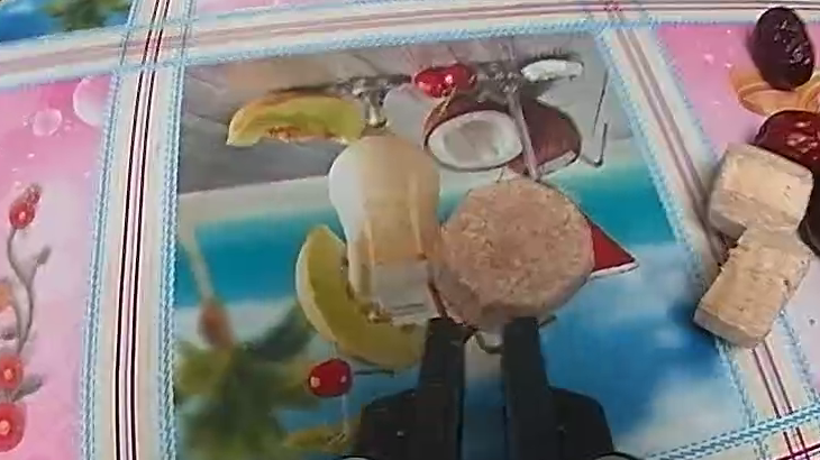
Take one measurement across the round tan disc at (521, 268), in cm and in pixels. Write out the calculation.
True size ≈ 3.0 cm
Opposite edges: (458, 205), (559, 306)
Size in pixels = √((559 − 458)² + (306 − 205)²) = 143 px
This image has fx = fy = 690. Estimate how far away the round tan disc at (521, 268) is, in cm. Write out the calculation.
Depth = focal length × true size / size in pixels = 690 × 3.0 / 143 = 14.5 cm
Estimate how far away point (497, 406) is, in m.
0.139
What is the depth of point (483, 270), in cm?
13.7
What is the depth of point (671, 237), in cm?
17.0
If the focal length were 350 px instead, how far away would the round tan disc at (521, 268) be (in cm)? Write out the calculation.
Depth = focal length × true size / size in pixels = 350 × 3.0 / 143 = 7.3 cm
